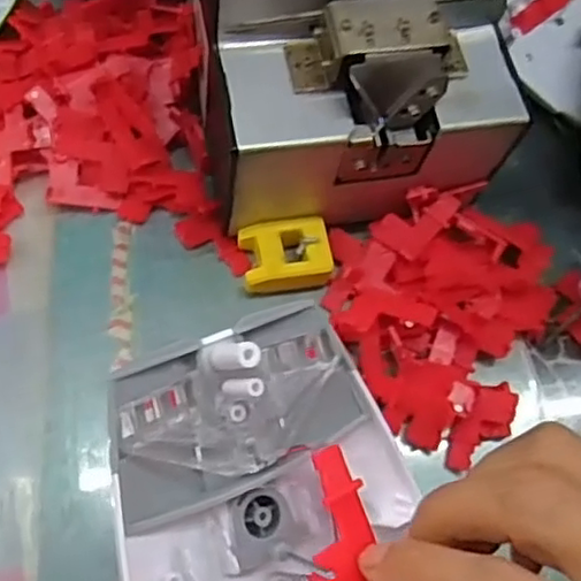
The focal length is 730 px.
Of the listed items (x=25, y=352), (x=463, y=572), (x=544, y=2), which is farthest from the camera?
(x=544, y=2)

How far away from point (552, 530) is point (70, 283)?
0.234 m

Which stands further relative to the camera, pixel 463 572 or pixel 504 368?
pixel 504 368

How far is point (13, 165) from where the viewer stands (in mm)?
338

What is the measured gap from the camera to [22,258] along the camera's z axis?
335mm

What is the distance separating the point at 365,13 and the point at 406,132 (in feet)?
0.169

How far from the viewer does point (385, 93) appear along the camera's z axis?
0.288 m

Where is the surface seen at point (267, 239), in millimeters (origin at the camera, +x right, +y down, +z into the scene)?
(-11, -24, 336)

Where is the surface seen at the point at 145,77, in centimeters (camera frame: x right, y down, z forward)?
(-7.3, -10.7, 35.4)

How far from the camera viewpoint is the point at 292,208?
343 millimetres

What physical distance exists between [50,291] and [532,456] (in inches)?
8.92

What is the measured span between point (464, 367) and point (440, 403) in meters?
0.026

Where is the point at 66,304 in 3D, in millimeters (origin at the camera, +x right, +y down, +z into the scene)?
(-104, 6, 330)

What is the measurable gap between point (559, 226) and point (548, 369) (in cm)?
7.8

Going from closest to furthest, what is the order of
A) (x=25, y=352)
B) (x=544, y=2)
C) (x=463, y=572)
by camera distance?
1. (x=463, y=572)
2. (x=25, y=352)
3. (x=544, y=2)

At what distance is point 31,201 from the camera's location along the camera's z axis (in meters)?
0.344

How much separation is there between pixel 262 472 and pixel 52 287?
0.170 m

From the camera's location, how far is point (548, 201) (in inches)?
15.31

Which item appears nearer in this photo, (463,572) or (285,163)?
(463,572)

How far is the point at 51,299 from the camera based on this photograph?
12.99 inches

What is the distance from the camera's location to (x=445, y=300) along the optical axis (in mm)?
330

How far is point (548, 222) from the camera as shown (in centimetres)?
38.6
